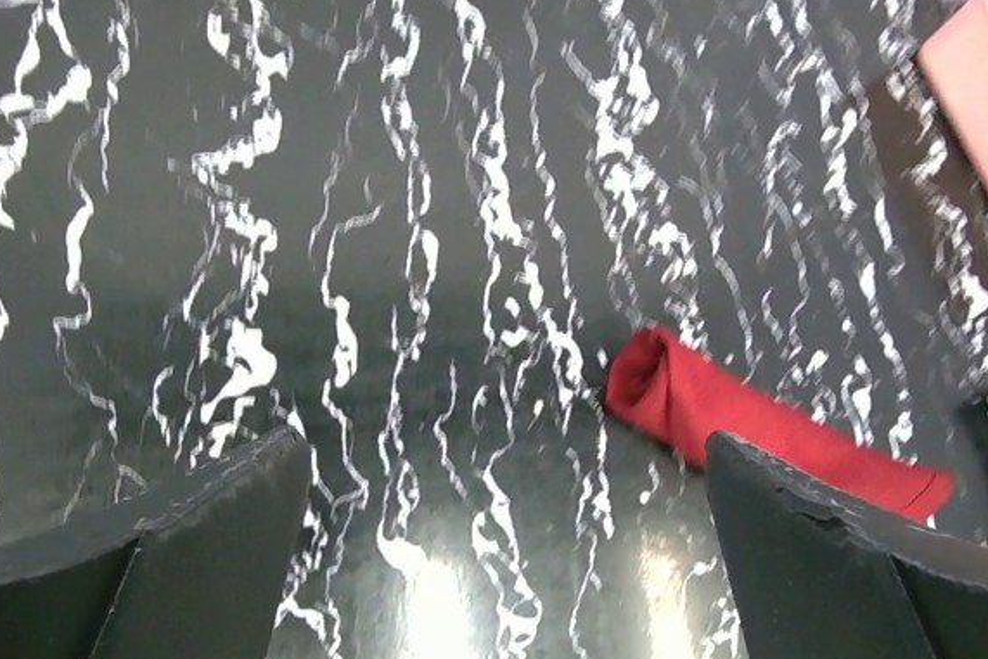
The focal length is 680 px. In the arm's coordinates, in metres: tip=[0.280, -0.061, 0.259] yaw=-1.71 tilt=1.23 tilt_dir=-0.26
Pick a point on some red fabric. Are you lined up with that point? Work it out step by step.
Red fabric: pixel (665, 388)
Spot straight below the gripper: (368, 537)
Offset right in the picture ≈ 0.165 m
Offset up in the picture ≈ 0.092 m
Picture right, in the arm's axes = (cos(yaw), sin(yaw)) = (cos(-1.71), sin(-1.71)) = (-0.139, -0.990)
Picture up, in the arm's axes = (-sin(yaw), cos(yaw)) = (0.990, -0.139)
Move = offset right × picture right + offset up × picture up = 0.165 × (-0.139, -0.990) + 0.092 × (0.990, -0.139) = (0.068, -0.176) m
Goal = tip + move = (0.280, -0.061) + (0.068, -0.176) = (0.348, -0.237) m
Length of the move = √(0.068² + (-0.176)²) = 0.189 m
Lined up (within 0.02 m)? 0.189 ≥ 0.02, so no
